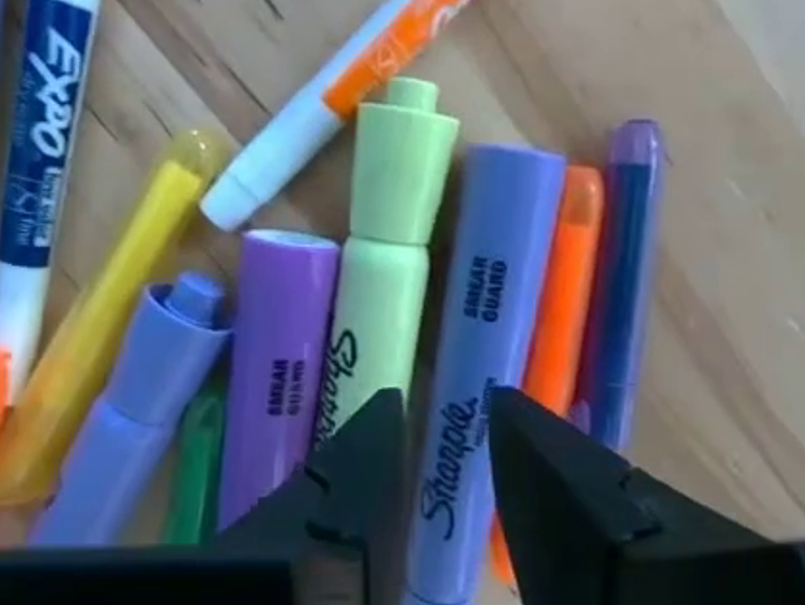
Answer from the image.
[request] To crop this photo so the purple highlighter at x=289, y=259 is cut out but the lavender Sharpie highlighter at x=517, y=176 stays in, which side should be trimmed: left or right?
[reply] left
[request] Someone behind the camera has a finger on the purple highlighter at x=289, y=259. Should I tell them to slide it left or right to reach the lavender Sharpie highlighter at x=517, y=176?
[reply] right
